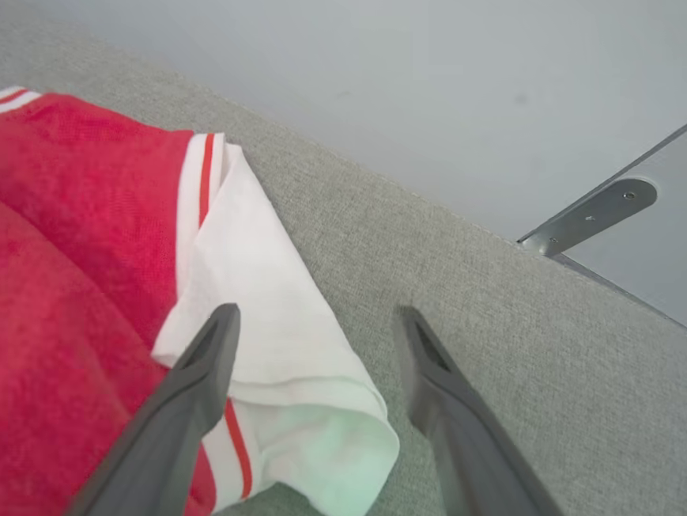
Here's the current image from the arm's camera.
1. Identify the one closer to the camera: pixel (519, 161) or pixel (77, 59).
pixel (77, 59)
2. Identify the one closer to the camera: pixel (443, 242) or pixel (549, 188).
pixel (443, 242)
3. Identify the one closer to the camera: pixel (655, 18) or pixel (563, 293).
pixel (563, 293)
4. Depth estimate for pixel (366, 195), please. Use cm. Say it as you would aloud.
twenty-two centimetres
